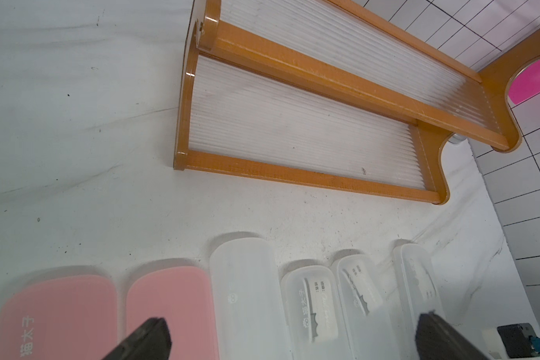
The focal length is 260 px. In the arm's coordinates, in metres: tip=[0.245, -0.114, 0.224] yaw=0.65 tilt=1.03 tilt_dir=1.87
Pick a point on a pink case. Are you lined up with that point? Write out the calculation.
Pink case: pixel (171, 294)
Where the gripper would land, going straight down: (179, 322)
Gap right in the image ≈ -0.011 m
Gap up in the image ≈ 0.022 m
Image right, in the arm's axes = (cos(yaw), sin(yaw)) = (cos(0.65), sin(0.65)) = (0.796, 0.605)
Image up, in the arm's axes = (-sin(yaw), cos(yaw)) = (-0.605, 0.796)
Move = gap right × image right + gap up × image up = -0.011 × (0.796, 0.605) + 0.022 × (-0.605, 0.796) = (-0.022, 0.011) m
Target = tip + move = (0.245, -0.114) + (-0.022, 0.011) = (0.223, -0.103) m
Distance to move = √((-0.022)² + 0.011²) = 0.025 m
Lined up (within 0.02 m)? 0.025 ≥ 0.02, so no
